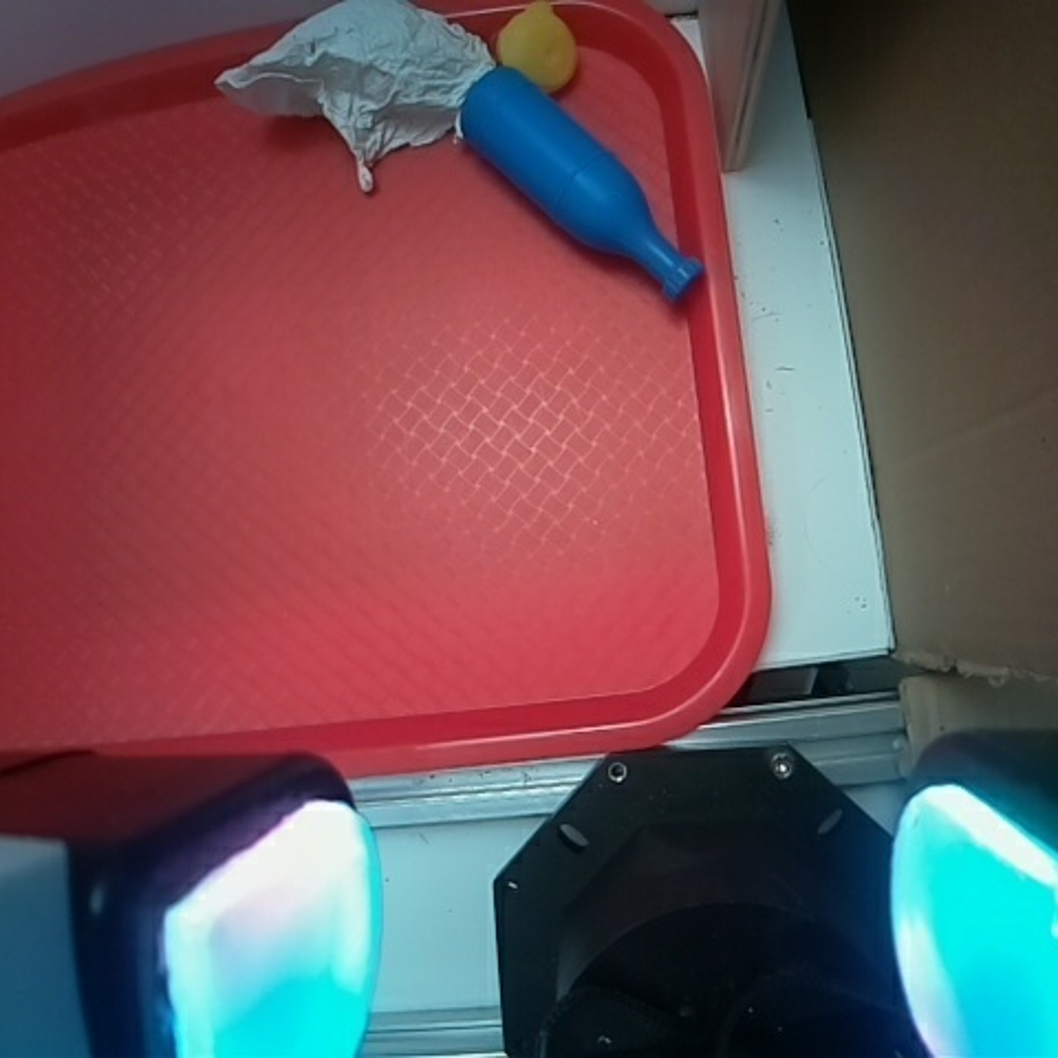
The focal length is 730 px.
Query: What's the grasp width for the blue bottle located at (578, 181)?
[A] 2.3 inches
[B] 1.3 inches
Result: B
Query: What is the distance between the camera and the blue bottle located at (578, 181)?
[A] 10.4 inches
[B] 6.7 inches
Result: A
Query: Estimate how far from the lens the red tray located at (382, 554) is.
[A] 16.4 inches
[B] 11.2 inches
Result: B
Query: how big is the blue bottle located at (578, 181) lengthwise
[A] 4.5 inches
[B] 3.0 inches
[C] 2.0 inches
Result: A
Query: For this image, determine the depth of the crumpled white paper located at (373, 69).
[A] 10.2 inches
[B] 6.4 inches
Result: A
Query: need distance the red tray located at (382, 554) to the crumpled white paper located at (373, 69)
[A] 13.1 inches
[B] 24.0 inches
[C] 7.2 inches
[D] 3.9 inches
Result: C
